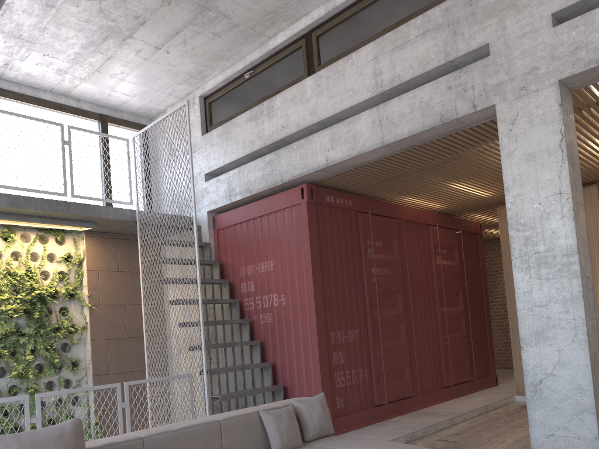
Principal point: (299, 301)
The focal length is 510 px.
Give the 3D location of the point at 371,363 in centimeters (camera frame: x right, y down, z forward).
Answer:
(97, 84, 690)

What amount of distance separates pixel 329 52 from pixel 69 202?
3.67 meters

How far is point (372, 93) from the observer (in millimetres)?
5434

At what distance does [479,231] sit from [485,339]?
2031 millimetres

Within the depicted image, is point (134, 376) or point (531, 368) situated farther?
point (134, 376)

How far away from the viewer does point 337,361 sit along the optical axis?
6.43 meters

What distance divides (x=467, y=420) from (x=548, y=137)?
412cm

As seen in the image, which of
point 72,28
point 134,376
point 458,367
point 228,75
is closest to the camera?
point 72,28

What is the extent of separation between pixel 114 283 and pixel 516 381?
6.48m

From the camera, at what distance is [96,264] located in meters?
7.45

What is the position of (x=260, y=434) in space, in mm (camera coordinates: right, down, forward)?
(-305, 1037, 4017)

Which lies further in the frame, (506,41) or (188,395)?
(188,395)

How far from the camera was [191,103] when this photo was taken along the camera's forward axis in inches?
305

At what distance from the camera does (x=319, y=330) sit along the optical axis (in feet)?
20.3

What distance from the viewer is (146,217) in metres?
7.20

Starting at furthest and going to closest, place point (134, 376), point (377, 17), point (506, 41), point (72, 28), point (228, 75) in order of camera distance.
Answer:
point (134, 376)
point (228, 75)
point (72, 28)
point (377, 17)
point (506, 41)

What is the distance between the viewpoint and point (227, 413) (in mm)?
4089

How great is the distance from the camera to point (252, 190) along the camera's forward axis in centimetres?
680

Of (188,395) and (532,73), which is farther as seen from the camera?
(188,395)

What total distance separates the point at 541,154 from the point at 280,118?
10.8ft

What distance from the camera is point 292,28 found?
6.25 metres

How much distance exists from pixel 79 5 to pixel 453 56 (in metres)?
4.03

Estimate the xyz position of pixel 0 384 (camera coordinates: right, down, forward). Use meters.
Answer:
(-3.83, 1.07, 6.58)
